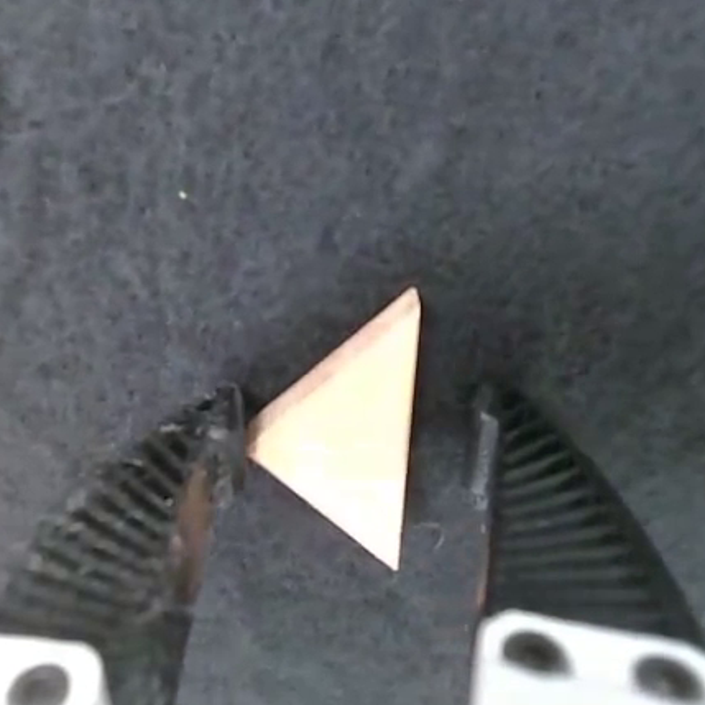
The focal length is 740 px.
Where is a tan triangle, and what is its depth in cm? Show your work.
Position in the image: (331, 437)
Opposite edges: (258, 417), (409, 430)
Size in pixels = sqrt((409 - 258)^2 + (430 - 417)^2) = 152 px
Physical size: about 2.3 cm
Distance from the camera = focal length * physical size / size in pixels = 740 * 2.3 / 152 = 11.2 cm
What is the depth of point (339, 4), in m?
0.09
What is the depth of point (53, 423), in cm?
12.1
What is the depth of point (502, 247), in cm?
10.3
